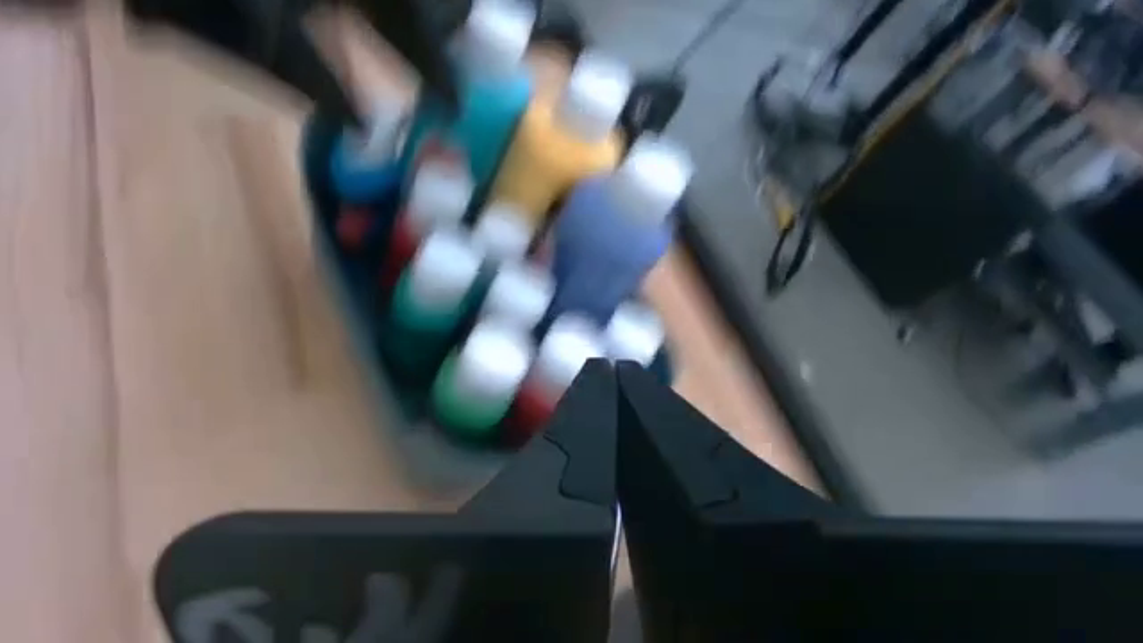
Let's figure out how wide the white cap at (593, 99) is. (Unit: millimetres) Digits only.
26

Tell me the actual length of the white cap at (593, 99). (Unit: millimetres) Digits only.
38

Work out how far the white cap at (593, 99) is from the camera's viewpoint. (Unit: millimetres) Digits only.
246

